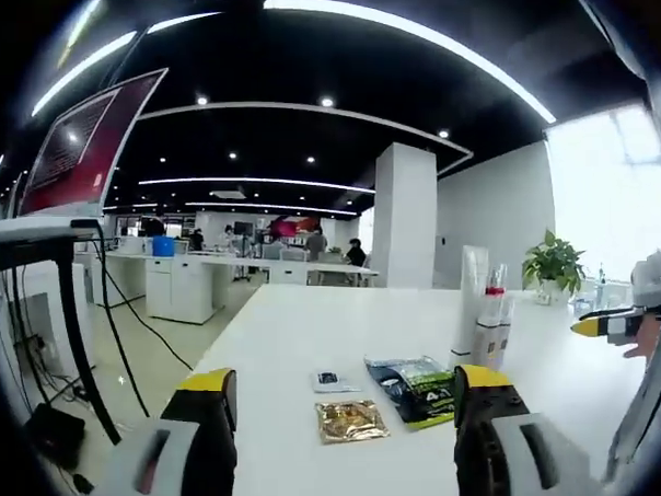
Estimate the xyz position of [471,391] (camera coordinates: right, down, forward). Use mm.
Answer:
(58, 58, 68)

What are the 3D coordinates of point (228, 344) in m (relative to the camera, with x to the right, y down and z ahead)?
(-0.170, 0.154, 0.329)

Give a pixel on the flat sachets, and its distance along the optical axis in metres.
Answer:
(419, 394), 0.214 metres

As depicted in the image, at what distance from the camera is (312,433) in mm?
155

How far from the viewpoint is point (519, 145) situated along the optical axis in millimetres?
2068

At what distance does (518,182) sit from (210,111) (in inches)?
165.49

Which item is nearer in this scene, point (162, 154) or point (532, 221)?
point (532, 221)

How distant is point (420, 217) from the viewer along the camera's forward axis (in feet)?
9.585

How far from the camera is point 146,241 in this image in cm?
232.8

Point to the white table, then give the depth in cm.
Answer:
(310, 326), 46.7 cm

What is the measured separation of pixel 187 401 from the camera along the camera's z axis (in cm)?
6.5

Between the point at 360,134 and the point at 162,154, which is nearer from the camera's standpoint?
the point at 360,134

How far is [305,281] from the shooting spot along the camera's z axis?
2386mm

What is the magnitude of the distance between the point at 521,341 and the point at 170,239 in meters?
3.224

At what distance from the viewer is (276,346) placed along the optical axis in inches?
13.71

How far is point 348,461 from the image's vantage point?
12.0 cm

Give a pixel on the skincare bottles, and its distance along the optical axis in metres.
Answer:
[483,318], 0.252 metres

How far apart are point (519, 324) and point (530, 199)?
244.5 cm

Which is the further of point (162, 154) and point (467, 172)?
point (162, 154)

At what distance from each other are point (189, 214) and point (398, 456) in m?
6.058
